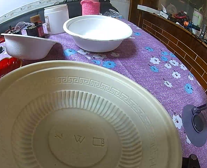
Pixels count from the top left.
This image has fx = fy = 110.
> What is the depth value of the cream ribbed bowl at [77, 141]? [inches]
3.5 inches.
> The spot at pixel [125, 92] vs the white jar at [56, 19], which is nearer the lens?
The spot at pixel [125, 92].
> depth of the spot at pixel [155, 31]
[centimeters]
90.7 centimeters.
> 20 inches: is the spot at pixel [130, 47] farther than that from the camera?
No.
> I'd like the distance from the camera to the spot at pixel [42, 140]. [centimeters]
7.8 centimeters.
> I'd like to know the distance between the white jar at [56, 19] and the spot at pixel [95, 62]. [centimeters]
23.6 centimeters.
